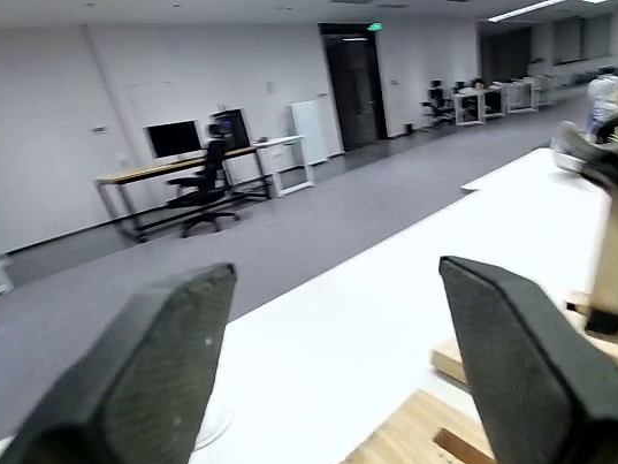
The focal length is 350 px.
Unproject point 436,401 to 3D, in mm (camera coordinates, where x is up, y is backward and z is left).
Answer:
(-126, -251, -95)

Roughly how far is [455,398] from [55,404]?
0.332m

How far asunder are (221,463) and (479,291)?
29.8 cm

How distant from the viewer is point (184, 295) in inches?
2.84

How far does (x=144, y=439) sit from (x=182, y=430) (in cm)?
1.3

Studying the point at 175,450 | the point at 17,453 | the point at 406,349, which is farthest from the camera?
the point at 406,349

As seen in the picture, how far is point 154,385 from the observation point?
6.0cm

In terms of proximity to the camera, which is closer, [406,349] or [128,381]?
[128,381]

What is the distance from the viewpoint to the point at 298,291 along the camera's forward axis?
538 mm

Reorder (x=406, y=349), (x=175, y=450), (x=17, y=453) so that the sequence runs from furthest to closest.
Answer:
1. (x=406, y=349)
2. (x=175, y=450)
3. (x=17, y=453)

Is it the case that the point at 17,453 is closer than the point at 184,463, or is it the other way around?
the point at 17,453

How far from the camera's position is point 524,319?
0.203 ft

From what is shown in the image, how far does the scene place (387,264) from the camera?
0.581 m

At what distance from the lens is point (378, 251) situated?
63.6 centimetres

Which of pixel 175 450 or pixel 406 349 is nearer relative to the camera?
pixel 175 450

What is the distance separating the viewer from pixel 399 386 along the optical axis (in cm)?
33.3

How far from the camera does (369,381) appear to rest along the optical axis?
13.59 inches

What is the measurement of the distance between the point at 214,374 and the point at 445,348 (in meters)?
0.307

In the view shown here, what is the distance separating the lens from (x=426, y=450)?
220mm

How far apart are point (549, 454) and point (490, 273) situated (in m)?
0.035

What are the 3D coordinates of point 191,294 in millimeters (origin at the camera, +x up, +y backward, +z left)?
(-14, -75, 25)

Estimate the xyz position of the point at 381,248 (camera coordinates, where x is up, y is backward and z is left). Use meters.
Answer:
(-0.031, -0.645, -0.135)

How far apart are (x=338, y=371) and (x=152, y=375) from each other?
33.8 centimetres
